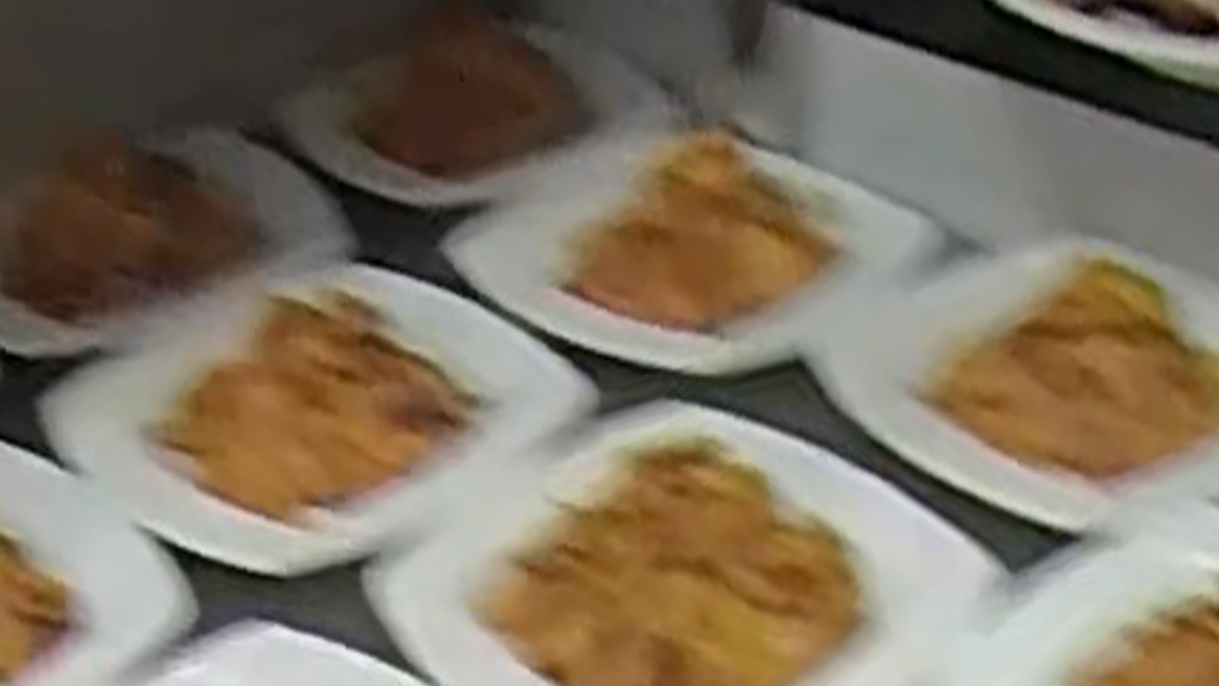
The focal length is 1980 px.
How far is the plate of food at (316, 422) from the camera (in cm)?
82.9
